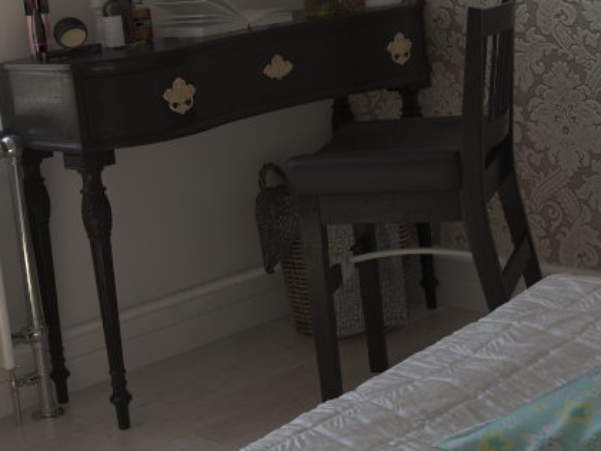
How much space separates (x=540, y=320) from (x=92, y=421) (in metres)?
1.54

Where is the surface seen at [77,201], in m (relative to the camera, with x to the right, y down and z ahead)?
(-0.54, -0.05, 3.05)

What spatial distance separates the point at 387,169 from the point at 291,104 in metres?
0.55

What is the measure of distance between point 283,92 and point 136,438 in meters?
0.86

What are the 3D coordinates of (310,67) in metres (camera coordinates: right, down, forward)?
(0.02, -0.38, 3.01)

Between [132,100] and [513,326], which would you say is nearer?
[513,326]

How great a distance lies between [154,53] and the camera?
2.63m

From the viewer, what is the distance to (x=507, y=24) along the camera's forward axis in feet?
8.30

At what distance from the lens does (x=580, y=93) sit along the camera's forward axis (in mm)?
3031

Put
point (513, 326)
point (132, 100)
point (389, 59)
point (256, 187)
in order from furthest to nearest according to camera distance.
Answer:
1. point (256, 187)
2. point (389, 59)
3. point (132, 100)
4. point (513, 326)

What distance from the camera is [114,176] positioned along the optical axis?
3114 mm

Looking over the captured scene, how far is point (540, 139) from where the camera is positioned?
315cm

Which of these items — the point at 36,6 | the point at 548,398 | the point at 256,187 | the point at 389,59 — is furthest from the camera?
the point at 256,187

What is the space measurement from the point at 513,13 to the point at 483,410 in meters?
1.33

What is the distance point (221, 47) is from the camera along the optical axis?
2.81 meters

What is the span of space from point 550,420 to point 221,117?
176 centimetres

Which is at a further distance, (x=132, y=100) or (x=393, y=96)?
(x=393, y=96)

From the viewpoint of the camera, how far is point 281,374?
3082 millimetres

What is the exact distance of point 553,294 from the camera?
1690 millimetres

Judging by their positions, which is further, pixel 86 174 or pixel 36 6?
pixel 36 6

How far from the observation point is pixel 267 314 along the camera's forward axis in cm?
348

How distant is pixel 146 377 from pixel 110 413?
23 cm

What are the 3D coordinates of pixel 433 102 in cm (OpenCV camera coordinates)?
(35, -33, 336)
